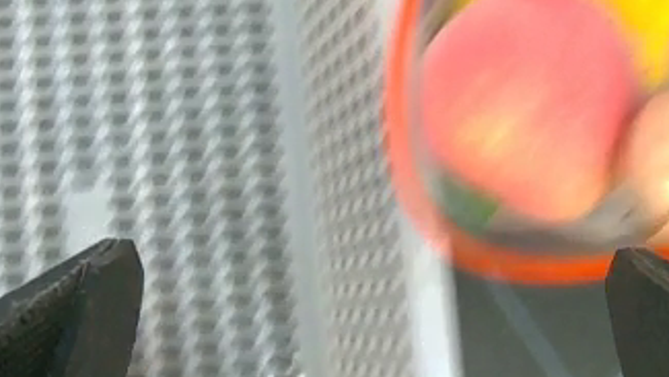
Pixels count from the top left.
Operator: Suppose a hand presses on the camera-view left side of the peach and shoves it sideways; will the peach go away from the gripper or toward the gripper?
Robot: away from the gripper
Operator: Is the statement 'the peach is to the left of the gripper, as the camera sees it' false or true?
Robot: false
